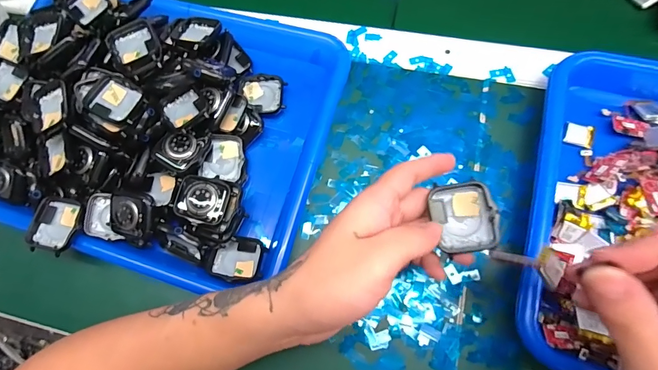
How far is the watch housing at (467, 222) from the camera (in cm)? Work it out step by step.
Opposite edges: (464, 182), (464, 254)
Physical span ≈ 4.6 cm
Span in pixels = 254 - 182 = 72 px
Focal length ≈ 370 px
Distance from the camera = focal length × physical span / span in pixels = 370 × 4.6 / 72 = 23.6 cm
